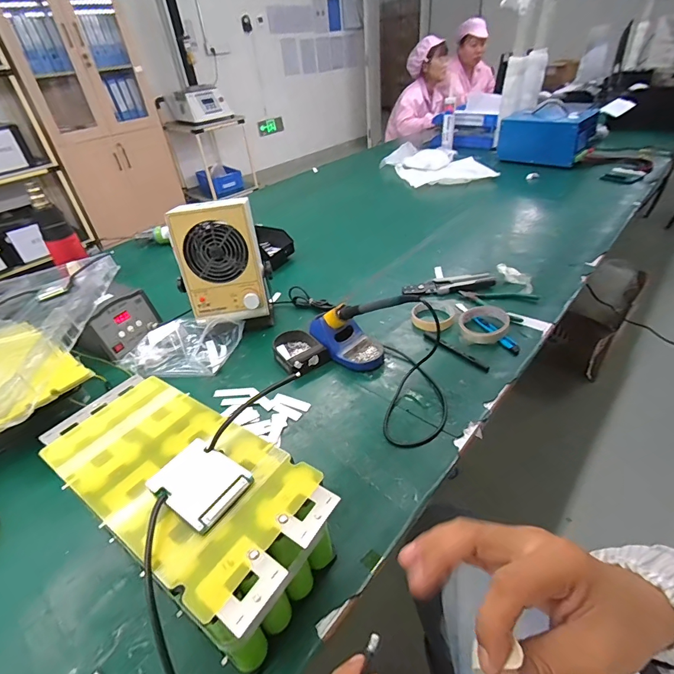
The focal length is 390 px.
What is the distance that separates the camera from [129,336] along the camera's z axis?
2.482 feet

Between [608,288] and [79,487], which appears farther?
[608,288]

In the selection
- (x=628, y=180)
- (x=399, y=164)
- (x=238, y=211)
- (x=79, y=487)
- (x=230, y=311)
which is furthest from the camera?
(x=399, y=164)

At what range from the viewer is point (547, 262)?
0.938 m

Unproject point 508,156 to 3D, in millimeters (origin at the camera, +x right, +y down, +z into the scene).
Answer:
(656, -690, 1474)

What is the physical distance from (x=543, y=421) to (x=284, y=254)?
4.190 feet

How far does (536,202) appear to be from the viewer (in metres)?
1.223

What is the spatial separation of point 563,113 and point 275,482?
1.617m

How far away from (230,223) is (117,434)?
0.398 metres

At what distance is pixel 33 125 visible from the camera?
85.15 inches

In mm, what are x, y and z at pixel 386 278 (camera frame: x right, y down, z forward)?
(114, -135, 894)

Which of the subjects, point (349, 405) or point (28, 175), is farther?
point (28, 175)

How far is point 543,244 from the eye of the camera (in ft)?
3.282

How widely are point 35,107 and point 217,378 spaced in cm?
247.0

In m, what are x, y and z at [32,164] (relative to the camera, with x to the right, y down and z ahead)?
(-1.709, -0.970, 2.163)

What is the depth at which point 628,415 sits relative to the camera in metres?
1.525

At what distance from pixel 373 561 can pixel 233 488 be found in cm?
19.1

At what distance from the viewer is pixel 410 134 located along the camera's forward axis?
2.013 metres

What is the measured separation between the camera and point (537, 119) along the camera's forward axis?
4.468 ft

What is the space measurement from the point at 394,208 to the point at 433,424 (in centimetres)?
92.4

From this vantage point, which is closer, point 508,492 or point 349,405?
point 349,405

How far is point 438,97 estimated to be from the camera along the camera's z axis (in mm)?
2068

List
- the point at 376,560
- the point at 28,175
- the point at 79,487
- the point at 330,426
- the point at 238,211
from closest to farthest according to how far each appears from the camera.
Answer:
the point at 79,487 < the point at 376,560 < the point at 330,426 < the point at 238,211 < the point at 28,175
